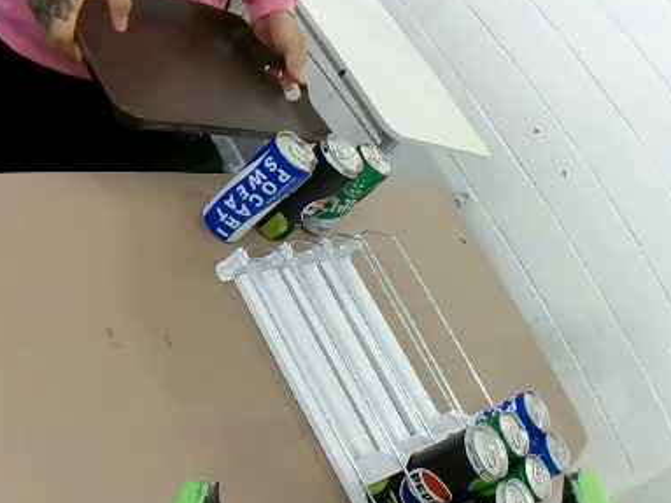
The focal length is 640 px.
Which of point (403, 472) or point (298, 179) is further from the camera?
point (298, 179)

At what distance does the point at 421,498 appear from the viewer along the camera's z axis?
0.556m

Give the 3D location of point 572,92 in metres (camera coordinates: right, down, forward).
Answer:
(0.766, -0.520, 1.924)

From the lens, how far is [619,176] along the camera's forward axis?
6.128 ft

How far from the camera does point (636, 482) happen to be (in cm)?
190.1

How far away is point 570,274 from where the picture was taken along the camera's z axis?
6.565 feet

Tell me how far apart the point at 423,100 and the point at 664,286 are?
0.999m

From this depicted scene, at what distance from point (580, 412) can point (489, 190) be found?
82.3 cm

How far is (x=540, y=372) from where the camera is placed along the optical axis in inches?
43.28

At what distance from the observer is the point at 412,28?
7.250 feet

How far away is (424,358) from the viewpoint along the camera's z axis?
0.834 m

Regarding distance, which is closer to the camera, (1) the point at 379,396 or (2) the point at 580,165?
(1) the point at 379,396

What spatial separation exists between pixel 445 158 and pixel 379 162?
4.983ft

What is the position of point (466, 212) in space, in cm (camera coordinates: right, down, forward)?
(45.9, -13.7, 219.2)

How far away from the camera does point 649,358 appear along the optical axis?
186.2cm

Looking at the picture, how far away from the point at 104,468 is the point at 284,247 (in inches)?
13.38

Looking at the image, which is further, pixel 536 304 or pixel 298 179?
pixel 536 304

